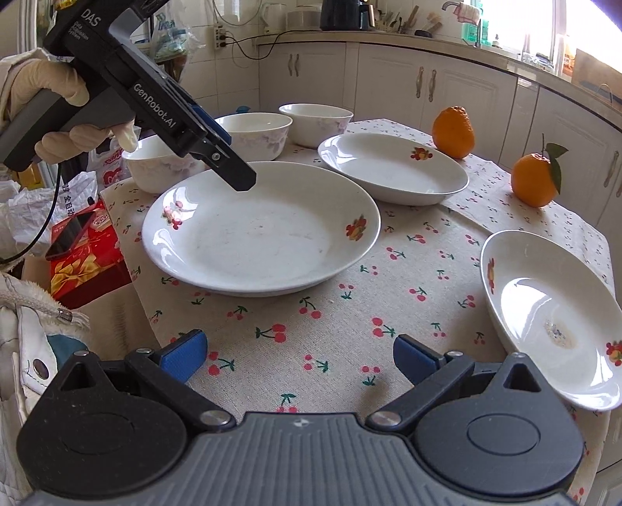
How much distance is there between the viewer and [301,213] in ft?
0.85

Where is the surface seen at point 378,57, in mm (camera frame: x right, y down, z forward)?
(352, -947, 1033)

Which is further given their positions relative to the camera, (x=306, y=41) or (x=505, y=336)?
(x=306, y=41)

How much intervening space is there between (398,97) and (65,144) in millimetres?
1291

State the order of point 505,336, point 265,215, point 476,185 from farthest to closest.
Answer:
point 476,185 > point 265,215 > point 505,336

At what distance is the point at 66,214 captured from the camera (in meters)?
0.61

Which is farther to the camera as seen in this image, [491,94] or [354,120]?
[354,120]

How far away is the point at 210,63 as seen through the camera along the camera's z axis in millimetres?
1437

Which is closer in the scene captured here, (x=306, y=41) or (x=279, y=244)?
(x=279, y=244)

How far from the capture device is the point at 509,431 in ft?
0.14

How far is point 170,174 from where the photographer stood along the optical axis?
0.889 ft

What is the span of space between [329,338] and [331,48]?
1.55 m

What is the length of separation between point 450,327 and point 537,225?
10.54 inches

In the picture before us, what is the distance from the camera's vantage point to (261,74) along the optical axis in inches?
65.67

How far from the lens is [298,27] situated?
132.3 centimetres

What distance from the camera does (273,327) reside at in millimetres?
171

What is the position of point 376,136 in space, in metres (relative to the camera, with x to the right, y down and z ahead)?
(0.108, -0.187, 0.377)

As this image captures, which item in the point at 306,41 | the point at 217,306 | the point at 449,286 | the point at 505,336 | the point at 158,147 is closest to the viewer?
the point at 505,336

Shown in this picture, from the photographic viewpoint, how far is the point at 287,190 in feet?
0.91

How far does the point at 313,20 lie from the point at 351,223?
1.75 m

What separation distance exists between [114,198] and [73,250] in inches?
10.38

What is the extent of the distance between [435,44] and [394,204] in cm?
101.6

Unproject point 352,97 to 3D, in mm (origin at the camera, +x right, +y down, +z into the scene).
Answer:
(262, -848, 1262)
